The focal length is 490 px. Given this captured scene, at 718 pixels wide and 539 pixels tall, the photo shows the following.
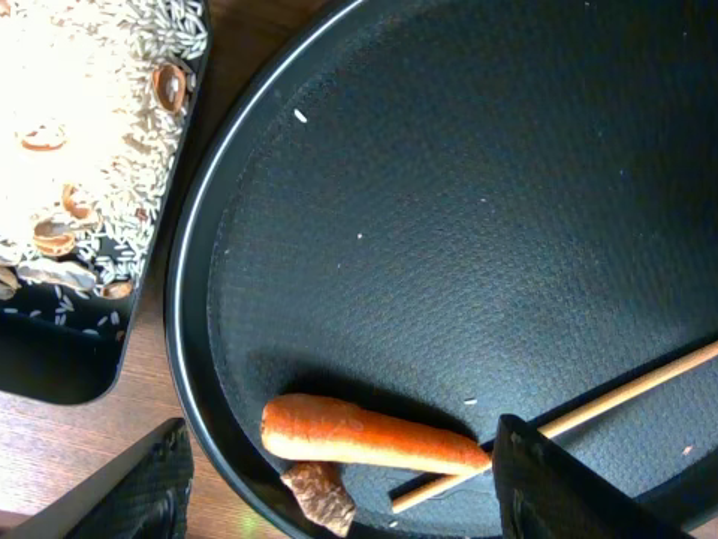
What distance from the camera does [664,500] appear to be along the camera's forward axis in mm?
317

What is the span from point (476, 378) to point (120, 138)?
0.213 metres

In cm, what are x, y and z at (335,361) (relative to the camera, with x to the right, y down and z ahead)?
(-1.3, 4.9, 25.9)

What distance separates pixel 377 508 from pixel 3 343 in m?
0.229

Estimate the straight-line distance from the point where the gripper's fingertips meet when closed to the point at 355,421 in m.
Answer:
0.163

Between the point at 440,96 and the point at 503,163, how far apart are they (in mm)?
43

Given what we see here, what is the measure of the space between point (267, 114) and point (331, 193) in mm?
45

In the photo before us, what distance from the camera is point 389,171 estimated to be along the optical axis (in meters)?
0.220

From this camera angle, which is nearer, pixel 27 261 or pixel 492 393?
pixel 27 261

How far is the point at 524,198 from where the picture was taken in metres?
0.230

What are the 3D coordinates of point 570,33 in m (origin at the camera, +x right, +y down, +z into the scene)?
(0.087, -0.098, 0.202)

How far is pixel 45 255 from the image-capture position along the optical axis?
0.220 metres

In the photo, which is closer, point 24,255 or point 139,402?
point 24,255

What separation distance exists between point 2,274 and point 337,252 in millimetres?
157

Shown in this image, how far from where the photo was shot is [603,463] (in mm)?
304

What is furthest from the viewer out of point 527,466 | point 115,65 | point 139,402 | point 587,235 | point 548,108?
point 139,402

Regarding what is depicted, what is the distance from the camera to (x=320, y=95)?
8.01 inches

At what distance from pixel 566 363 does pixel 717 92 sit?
0.484 feet

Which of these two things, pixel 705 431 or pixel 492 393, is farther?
pixel 705 431

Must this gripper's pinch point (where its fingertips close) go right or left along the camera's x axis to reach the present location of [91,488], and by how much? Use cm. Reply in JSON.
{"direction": "left", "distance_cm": 3.3}

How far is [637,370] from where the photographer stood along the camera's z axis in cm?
27.7

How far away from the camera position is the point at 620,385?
280mm

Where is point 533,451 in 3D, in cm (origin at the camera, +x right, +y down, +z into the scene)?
(2.8, 2.9, 7.8)

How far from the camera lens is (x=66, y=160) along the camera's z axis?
20.0 centimetres

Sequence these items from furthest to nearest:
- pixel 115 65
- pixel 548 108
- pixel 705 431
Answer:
pixel 705 431
pixel 548 108
pixel 115 65

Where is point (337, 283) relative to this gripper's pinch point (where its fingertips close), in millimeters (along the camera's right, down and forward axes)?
(-7, -27, 145)

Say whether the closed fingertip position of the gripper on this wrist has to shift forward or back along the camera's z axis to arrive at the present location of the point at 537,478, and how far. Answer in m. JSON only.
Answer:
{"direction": "back", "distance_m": 0.020}
